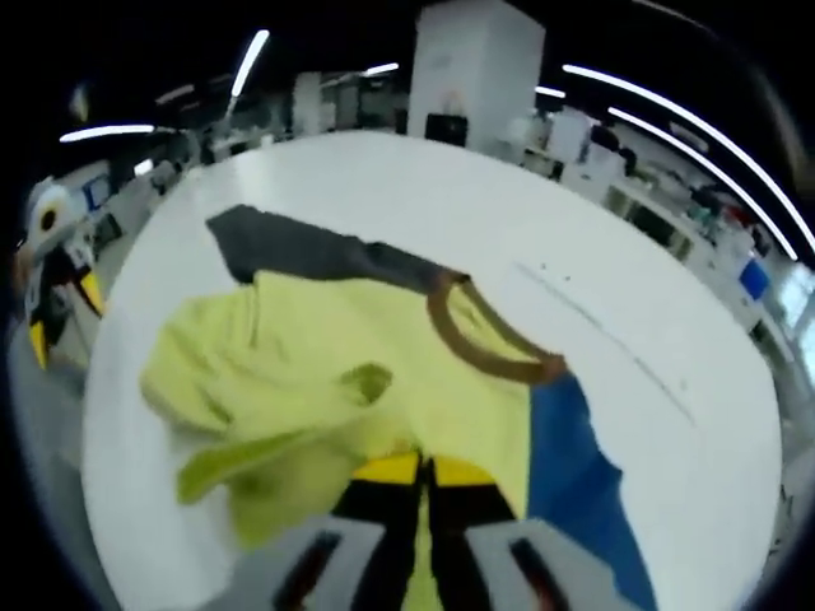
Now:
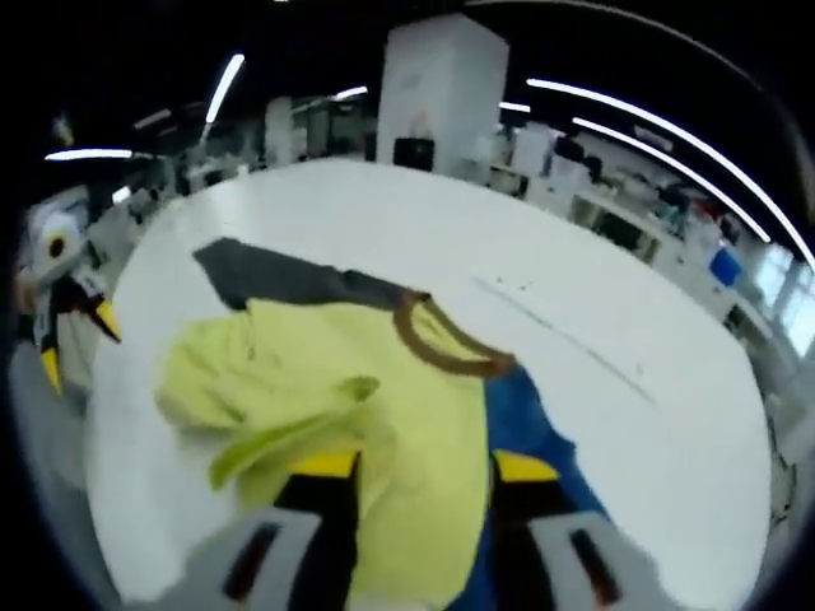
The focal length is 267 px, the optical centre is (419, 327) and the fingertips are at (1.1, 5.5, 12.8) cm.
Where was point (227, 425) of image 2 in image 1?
[212, 426]
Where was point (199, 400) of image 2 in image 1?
[184, 393]
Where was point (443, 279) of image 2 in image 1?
[483, 260]
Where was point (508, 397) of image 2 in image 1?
[555, 410]
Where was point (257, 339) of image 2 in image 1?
[261, 320]
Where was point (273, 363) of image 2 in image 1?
[276, 351]
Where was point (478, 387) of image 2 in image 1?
[523, 395]
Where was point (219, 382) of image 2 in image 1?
[208, 373]
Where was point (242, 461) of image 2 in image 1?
[216, 473]
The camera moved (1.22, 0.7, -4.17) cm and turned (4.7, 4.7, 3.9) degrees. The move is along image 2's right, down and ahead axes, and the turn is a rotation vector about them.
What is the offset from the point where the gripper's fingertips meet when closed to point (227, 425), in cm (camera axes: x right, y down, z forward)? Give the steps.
Same point in image 1: (212, 426)
Lens distortion: too large to triangulate
Estimated depth ≈ 14.4 cm
Right of the camera ≈ -13.6 cm
Down from the camera ≈ 7.0 cm
From the fingertips = (right, down, depth) - fingertips = (-13.6, 7.0, 14.4) - (1.1, 5.5, 12.8) = (-14.7, 1.5, 1.6) cm
Would the fingertips close on that exact spot? no
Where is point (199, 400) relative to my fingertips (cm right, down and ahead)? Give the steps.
Same point in image 1: (184, 393)
Lens distortion: large, but it has little effect on this depth
Without the rotation = (184, 393) rotated by (-4.7, -4.7, -3.9) degrees = (141, 442)
Disparity in x = 141 - 199 = -58 px
Pixels from centre = 141 - 419 = -278 px
Depth = (focal length × move right - pixels from centre × move ahead) / disparity = (267 × 1.22 - (-278) × (-4.17)) / (-58) = (325.74 - 1159.26) / (-58) = -833.52 / (-58) = 14.4 cm
Right of the camera ≈ -16.5 cm
Down from the camera ≈ 5.5 cm
From the fingertips = (right, down, depth) - fingertips = (-16.5, 5.5, 14.4) - (1.1, 5.5, 12.8) = (-17.6, 0.0, 1.6) cm
Would the fingertips close on that exact spot? no
